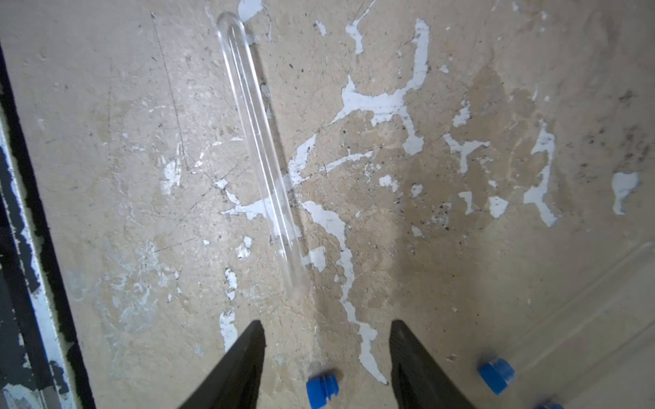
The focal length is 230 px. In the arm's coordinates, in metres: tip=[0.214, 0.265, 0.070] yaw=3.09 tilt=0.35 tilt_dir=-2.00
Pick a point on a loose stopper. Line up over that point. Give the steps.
Loose stopper: pixel (322, 388)
Spot straight below the gripper: (315, 273)
Error right in the image ≈ 0.004 m
Error up in the image ≈ -0.074 m
Image right, in the arm's axes = (cos(yaw), sin(yaw)) = (cos(3.09), sin(3.09)) = (-0.999, 0.052)
Image up, in the arm's axes = (-sin(yaw), cos(yaw)) = (-0.052, -0.999)
Move = error right * image right + error up * image up = 0.004 * (-0.999, 0.052) + (-0.074) * (-0.052, -0.999) = (0.000, 0.074) m
Target = tip + move = (0.214, 0.265) + (0.000, 0.074) = (0.214, 0.339) m
Distance to move = sqrt(0.000^2 + 0.074^2) = 0.074 m
Lined up before the move (within 0.02 m)? 0.074 >= 0.02, so no
